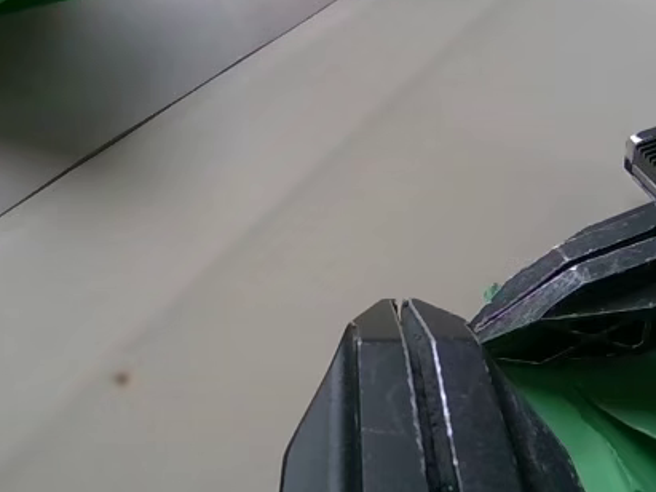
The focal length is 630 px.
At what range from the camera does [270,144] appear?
21.3cm

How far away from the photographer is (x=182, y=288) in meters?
0.173

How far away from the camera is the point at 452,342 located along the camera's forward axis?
0.073 metres

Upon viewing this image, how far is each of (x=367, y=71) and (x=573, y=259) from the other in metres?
0.136

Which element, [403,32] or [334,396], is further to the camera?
[403,32]

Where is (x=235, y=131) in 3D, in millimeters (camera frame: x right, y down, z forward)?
(-31, -38, 216)

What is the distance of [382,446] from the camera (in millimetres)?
61

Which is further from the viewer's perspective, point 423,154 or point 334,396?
point 423,154

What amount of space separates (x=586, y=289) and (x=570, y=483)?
7.7cm

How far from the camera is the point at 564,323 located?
0.435ft

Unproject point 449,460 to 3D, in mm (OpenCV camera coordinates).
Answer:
(12, 21, 61)

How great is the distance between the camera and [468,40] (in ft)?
0.885

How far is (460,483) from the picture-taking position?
2.32 inches

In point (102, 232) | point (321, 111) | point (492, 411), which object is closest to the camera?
point (492, 411)

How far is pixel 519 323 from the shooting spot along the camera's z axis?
0.440 ft

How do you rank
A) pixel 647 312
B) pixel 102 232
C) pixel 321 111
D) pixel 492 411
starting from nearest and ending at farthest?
pixel 492 411, pixel 647 312, pixel 102 232, pixel 321 111

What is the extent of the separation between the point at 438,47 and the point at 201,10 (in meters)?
0.099

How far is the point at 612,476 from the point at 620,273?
4.3 centimetres

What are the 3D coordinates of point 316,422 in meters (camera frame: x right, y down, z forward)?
(-0.001, 0.020, 0.070)

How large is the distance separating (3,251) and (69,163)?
3.7 centimetres

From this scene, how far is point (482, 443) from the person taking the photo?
0.204ft

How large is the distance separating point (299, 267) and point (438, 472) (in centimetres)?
12.1

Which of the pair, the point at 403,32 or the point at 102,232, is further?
the point at 403,32
